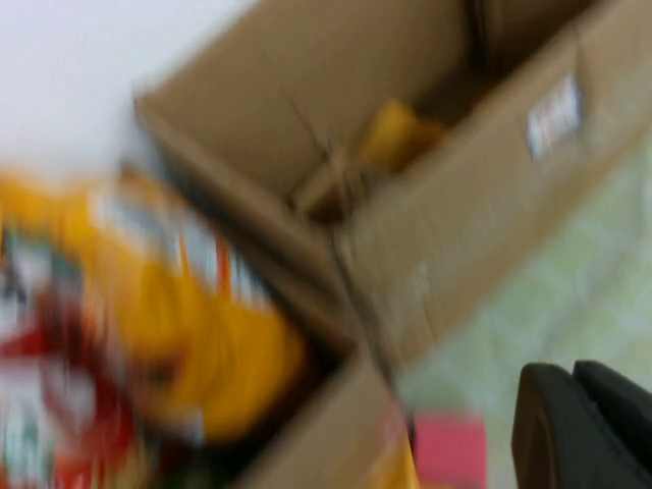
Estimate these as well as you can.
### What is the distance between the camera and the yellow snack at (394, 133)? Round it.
20in

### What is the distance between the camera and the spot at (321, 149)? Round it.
19in

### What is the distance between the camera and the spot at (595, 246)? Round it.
19in

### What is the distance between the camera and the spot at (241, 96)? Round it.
16in

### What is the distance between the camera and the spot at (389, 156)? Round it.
19in

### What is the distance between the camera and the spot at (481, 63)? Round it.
22in

